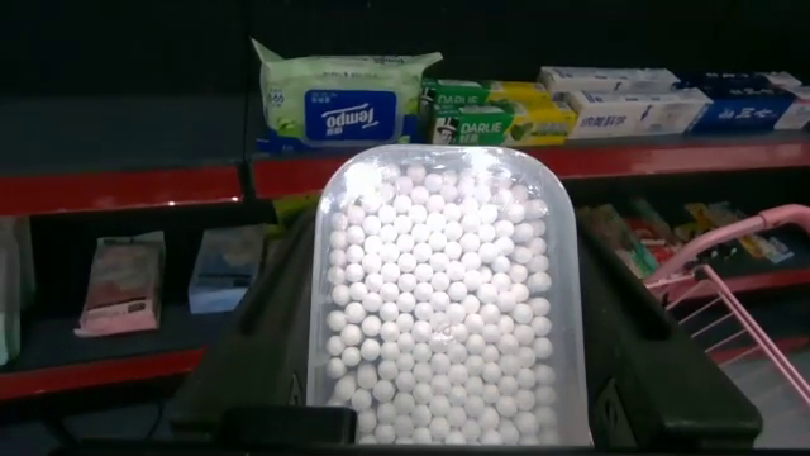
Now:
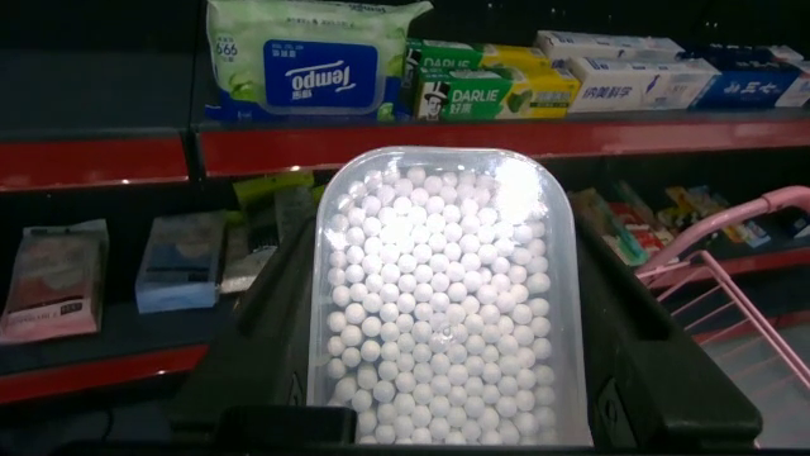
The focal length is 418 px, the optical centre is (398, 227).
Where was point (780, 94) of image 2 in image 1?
[777, 118]
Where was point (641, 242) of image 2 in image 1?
[656, 256]
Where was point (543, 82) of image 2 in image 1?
[542, 115]
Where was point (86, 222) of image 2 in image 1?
[147, 233]
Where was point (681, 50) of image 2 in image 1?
[677, 80]
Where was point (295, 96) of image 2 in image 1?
[329, 132]
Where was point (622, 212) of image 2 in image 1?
[638, 227]
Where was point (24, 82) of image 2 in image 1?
[119, 123]
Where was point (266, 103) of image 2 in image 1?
[306, 138]
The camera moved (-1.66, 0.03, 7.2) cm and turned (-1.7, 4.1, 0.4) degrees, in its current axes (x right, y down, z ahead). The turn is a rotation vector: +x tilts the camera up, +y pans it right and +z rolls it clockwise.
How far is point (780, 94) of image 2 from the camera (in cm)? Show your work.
In image 1: (777, 118)
Lens distortion: small
With the camera's turn undone = (777, 118) rotated by (1.7, -4.1, -0.4) degrees = (728, 109)
Disparity in x = 728 - 780 = -52 px
Pixels from centre = 728 - 398 = 330 px
Depth = (focal length · move right - pixels from centre · move ahead) / disparity = (418 · (-1.66) - 330 · 7.2) / (-52) = (-693.88 - 2376) / (-52) = -3069.88 / (-52) = 59.0 cm
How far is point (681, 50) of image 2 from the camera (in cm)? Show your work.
In image 1: (677, 80)
Lens distortion: small
With the camera's turn undone = (677, 80) rotated by (1.7, -4.1, -0.4) degrees = (637, 71)
Disparity in x = 637 - 681 = -44 px
Pixels from centre = 637 - 398 = 239 px
Depth = (focal length · move right - pixels from centre · move ahead) / disparity = (418 · (-1.66) - 239 · 7.2) / (-44) = (-693.88 - 1720.8) / (-44) = -2414.68 / (-44) = 54.9 cm
